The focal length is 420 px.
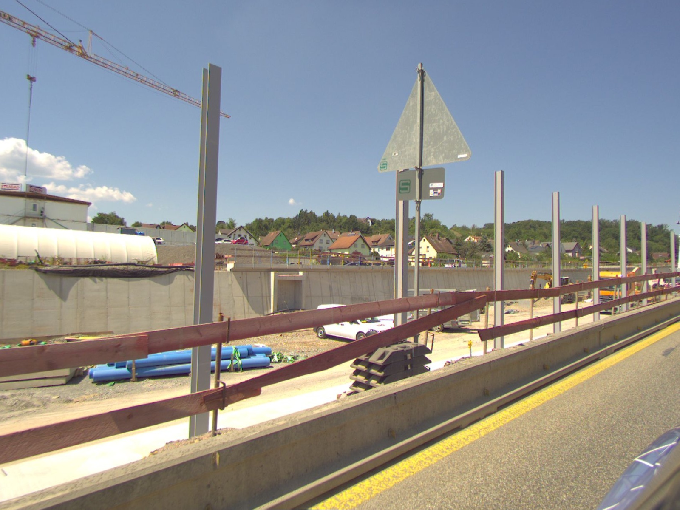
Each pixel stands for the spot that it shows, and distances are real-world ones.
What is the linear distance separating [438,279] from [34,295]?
39934 mm

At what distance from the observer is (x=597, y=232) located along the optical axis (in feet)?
67.8

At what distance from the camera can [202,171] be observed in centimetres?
645

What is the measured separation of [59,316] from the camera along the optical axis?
22403 millimetres

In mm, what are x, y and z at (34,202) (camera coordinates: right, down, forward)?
(-47258, -7742, 61820)

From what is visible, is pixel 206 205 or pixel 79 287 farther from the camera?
pixel 79 287

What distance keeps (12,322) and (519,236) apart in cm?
2415

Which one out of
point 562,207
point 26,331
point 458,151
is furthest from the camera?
point 26,331

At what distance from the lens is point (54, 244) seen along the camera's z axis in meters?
48.5

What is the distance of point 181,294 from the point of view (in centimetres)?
2768

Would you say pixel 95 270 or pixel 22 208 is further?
pixel 22 208

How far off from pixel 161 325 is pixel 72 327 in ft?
16.6

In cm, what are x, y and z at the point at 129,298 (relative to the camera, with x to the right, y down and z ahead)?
(-1303, 257, 2529)

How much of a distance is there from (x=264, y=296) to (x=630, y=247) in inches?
918

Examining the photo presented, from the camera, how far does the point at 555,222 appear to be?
17.1m

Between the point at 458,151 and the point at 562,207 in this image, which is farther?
the point at 562,207

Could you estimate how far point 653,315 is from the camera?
915 centimetres

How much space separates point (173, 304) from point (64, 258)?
1225 inches

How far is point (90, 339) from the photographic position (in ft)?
73.7

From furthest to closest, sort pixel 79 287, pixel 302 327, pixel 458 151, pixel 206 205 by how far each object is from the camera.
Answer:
pixel 302 327 > pixel 79 287 > pixel 206 205 > pixel 458 151

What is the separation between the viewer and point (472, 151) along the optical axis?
171 inches

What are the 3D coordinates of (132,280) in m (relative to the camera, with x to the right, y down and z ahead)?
(-13.01, 1.54, 25.61)

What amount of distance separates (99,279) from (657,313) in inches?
1013
